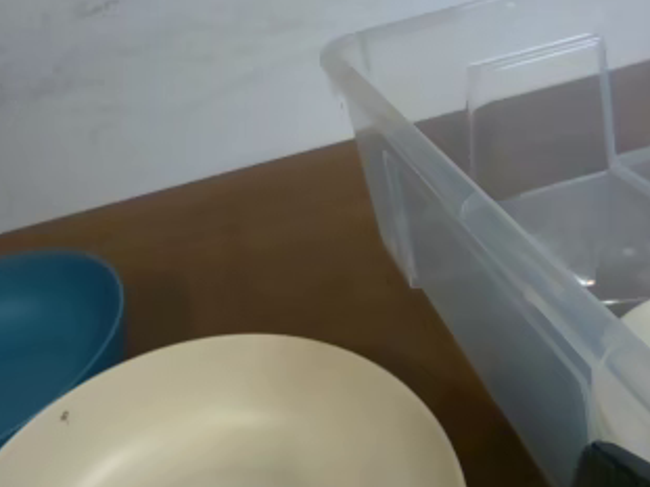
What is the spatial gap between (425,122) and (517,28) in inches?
3.14

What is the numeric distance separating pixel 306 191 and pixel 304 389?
0.27 m

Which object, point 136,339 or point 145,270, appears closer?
point 136,339

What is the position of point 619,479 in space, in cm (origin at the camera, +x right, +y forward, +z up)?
(3.6, 8.8, -3.0)

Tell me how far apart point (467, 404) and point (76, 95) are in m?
0.41

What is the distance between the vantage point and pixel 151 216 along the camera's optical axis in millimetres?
573

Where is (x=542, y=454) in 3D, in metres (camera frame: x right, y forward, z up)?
(0.085, 0.279, -0.084)

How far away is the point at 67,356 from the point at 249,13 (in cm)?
31.5

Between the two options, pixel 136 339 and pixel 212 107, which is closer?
pixel 136 339

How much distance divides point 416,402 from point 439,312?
0.10 metres

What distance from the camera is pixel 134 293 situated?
47.1 centimetres

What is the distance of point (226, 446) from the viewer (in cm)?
32.5

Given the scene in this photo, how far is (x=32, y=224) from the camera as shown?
1.958 feet

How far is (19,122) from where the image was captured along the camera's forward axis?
0.55 metres

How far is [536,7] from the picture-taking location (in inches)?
17.20

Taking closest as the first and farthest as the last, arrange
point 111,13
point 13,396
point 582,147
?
point 13,396 < point 582,147 < point 111,13

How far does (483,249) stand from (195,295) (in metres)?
0.28

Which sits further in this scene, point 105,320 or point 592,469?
point 105,320

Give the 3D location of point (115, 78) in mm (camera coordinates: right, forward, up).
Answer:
(-176, 555, 139)

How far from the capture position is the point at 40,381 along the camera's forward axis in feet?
1.32

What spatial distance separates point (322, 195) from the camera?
21.72 inches

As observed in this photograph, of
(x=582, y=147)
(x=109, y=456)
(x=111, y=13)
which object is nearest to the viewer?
(x=109, y=456)

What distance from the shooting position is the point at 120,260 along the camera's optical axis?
0.52 metres
